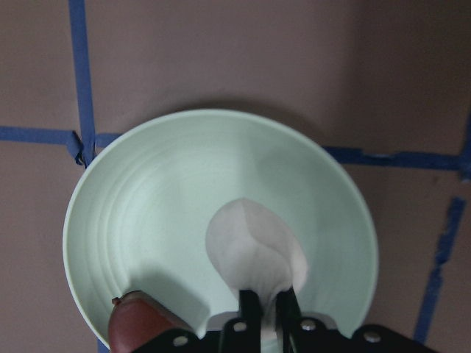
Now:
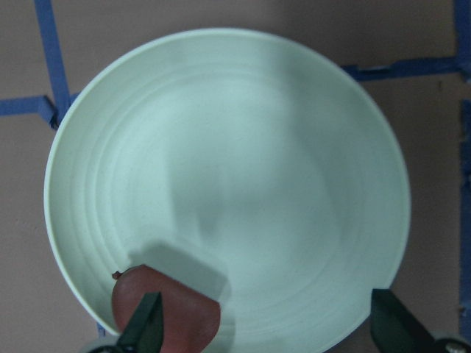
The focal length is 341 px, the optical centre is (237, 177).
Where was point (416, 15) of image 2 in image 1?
[427, 112]
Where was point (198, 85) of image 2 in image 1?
[210, 147]
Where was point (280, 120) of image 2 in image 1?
[280, 189]
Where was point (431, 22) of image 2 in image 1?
[440, 121]
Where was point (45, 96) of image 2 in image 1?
[73, 132]
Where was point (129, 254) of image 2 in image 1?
[130, 279]
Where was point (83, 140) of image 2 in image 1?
[101, 183]
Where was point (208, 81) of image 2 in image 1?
[220, 145]
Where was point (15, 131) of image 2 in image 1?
[44, 157]
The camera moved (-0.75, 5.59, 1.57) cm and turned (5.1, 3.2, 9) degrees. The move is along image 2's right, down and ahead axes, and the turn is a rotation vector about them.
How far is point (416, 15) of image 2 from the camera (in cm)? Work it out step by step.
In image 1: (427, 112)
Lens distortion: small
Without the rotation = (427, 112) rotated by (-5.1, -3.2, -9) degrees = (391, 118)
Shift in y = 118 - 15 = 103 px
Pixels from centre = 118 - 177 = -59 px
Depth = (focal length × move down - pixels from centre × move ahead) / shift = (341 × 5.59 - (-59) × 1.57) / 103 = (1906.19 - (-92.63)) / 103 = 1998.82 / 103 = 19.4 cm
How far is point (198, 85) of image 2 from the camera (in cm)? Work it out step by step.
In image 1: (210, 147)
Lens distortion: small
Without the rotation = (210, 147) rotated by (-5.1, -3.2, -9) degrees = (189, 183)
Shift in y = 183 - 85 = 98 px
Pixels from centre = 183 - 177 = 6 px
Depth = (focal length × move down - pixels from centre × move ahead) / shift = (341 × 5.59 - 6 × 1.57) / 98 = (1906.19 - 9.42) / 98 = 1896.77 / 98 = 19.4 cm
